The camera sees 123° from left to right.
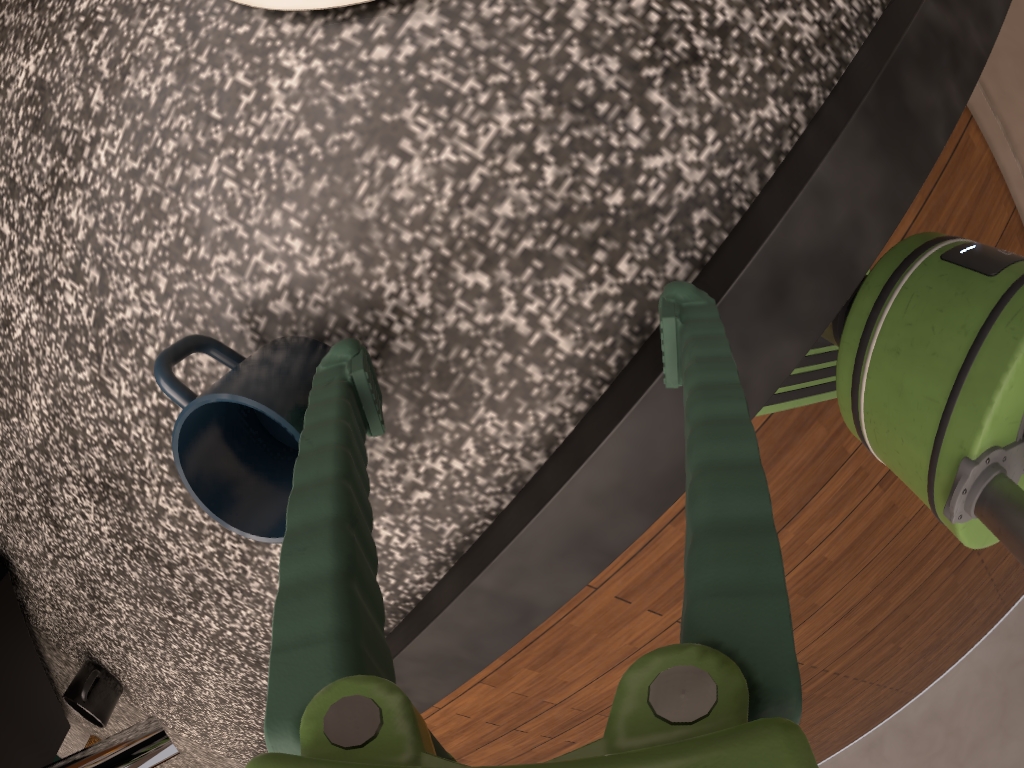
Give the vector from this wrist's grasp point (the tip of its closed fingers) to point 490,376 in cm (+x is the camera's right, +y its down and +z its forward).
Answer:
(-1.5, 1.4, 5.4)

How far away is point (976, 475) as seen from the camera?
295 millimetres

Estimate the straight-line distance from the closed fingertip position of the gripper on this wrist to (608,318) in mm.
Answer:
70

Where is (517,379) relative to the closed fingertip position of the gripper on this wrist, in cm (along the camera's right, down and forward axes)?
(0.2, 1.6, 5.5)

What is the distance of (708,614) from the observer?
0.212ft

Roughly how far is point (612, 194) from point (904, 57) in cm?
20.9

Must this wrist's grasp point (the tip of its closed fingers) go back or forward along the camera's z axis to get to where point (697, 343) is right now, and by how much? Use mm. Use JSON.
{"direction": "back", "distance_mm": 73}

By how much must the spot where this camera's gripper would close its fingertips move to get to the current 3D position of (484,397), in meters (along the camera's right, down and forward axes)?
(-0.019, 0.027, 0.059)

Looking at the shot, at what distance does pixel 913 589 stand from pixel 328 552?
3785mm

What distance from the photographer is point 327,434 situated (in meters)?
0.147

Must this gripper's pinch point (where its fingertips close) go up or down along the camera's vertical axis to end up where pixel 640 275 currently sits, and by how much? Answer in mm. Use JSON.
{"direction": "up", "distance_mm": 43}

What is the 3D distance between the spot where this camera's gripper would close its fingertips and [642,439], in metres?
0.091

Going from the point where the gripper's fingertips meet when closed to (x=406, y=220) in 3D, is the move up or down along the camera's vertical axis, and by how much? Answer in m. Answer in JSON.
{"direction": "up", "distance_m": 0.071}

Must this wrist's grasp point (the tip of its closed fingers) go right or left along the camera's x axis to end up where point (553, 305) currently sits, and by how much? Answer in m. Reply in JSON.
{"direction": "right", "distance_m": 0.022}

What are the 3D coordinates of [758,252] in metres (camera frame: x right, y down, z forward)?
(0.126, -0.067, 0.217)

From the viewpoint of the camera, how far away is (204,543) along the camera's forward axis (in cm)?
34.8

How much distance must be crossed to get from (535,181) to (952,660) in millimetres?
6458

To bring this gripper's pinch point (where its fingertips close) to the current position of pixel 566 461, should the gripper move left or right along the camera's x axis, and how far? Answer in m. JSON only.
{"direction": "right", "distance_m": 0.031}

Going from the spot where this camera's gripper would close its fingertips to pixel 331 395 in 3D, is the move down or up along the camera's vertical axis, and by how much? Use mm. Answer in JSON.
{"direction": "down", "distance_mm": 23}

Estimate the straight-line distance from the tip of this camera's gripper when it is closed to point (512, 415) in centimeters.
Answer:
7.5
